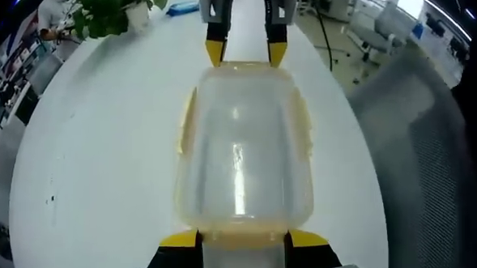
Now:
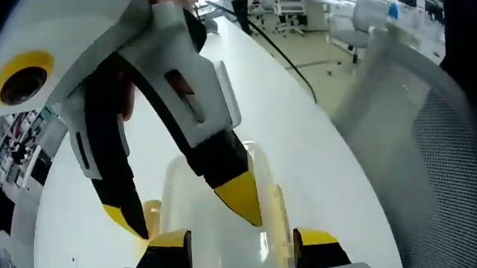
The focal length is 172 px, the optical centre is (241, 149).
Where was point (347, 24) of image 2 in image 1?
[368, 24]
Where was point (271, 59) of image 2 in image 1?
[297, 30]
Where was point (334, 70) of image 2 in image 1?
[342, 60]
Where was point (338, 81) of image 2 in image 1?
[344, 70]
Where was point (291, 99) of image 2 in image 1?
[313, 70]
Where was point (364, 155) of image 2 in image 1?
[367, 137]
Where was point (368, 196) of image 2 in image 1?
[368, 170]
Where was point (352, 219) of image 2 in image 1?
[354, 185]
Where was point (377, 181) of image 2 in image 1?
[374, 163]
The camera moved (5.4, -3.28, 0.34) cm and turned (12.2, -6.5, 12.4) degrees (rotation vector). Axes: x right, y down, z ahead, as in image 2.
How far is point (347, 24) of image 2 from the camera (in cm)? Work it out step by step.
In image 1: (368, 24)
Lens distortion: too large to triangulate
Depth: about 123.1 cm
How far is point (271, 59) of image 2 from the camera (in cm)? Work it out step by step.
In image 1: (297, 30)
Lens distortion: too large to triangulate
Depth: about 43.5 cm
